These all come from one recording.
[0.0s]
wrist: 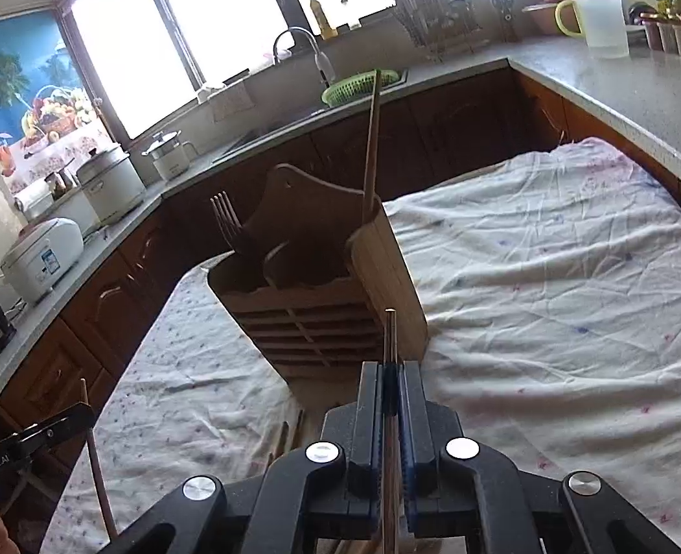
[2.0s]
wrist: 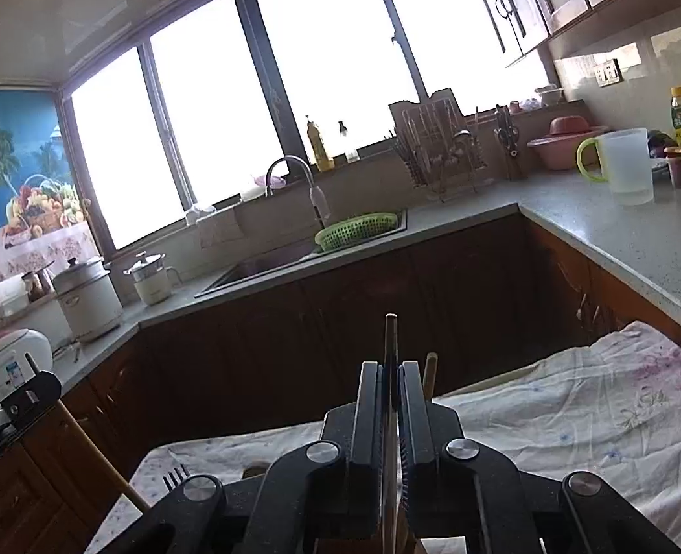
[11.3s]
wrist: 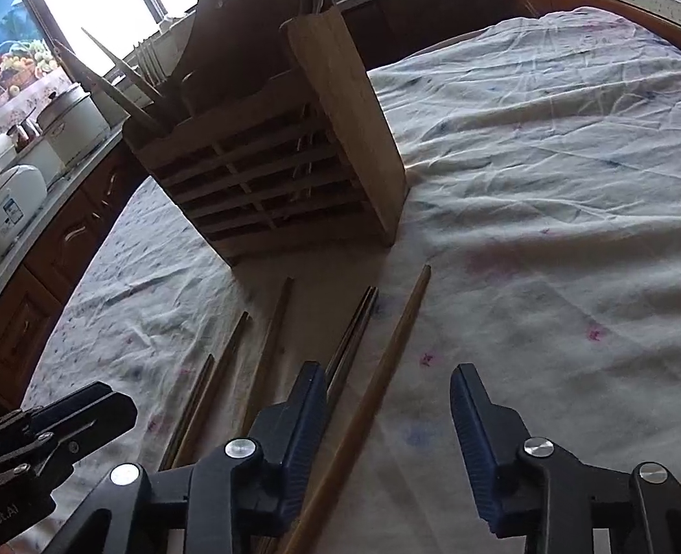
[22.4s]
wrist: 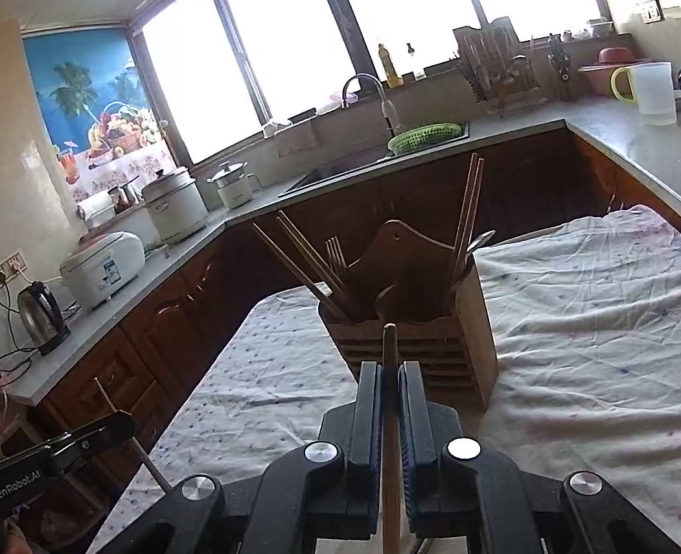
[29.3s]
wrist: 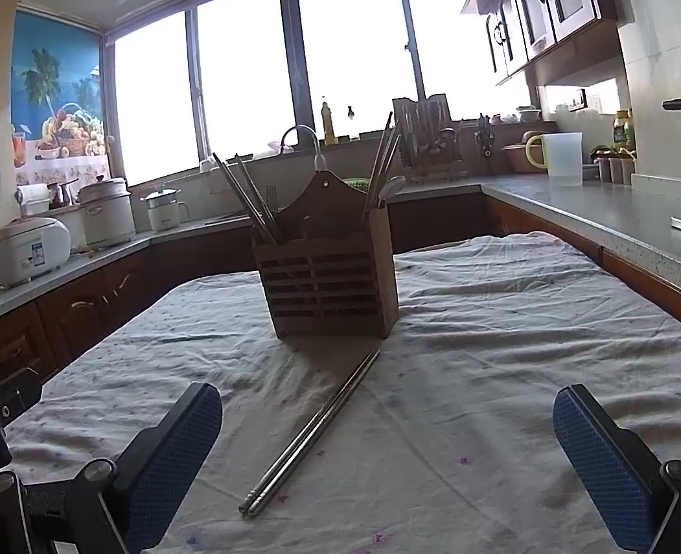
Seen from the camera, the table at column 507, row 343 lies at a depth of 32.8 cm.
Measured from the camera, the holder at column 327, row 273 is 40.5 cm away.
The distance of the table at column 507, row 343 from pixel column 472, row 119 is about 180.5 cm.
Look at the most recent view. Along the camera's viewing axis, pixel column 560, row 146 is 92.0 cm out.
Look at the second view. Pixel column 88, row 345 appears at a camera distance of 124.7 cm.
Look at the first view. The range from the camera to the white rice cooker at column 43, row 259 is 104.6 cm.
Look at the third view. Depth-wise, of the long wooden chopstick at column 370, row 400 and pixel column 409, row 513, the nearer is pixel column 409, row 513.
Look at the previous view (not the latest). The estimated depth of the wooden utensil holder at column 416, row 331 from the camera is 32.4 cm.
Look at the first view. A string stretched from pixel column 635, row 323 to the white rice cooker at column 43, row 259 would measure 145.1 cm.
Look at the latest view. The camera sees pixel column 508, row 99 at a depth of 178.9 cm.
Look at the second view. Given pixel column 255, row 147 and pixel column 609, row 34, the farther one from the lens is pixel column 255, row 147.
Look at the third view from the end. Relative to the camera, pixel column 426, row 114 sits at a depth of 30.5 cm.
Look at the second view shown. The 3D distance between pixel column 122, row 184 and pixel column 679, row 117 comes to 236.5 cm.
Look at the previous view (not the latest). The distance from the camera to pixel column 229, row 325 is 156.7 cm.
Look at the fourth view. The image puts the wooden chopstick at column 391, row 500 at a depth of 10.2 cm.
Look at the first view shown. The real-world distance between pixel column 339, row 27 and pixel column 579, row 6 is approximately 114.3 cm.
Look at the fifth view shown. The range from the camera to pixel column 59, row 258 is 118.7 cm.
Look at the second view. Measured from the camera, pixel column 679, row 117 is 64.8 cm away.
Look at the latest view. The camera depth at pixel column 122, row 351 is 48.9 cm.
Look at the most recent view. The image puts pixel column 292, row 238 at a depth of 44.8 cm.
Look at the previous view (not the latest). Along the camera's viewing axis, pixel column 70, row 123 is 153.7 cm out.
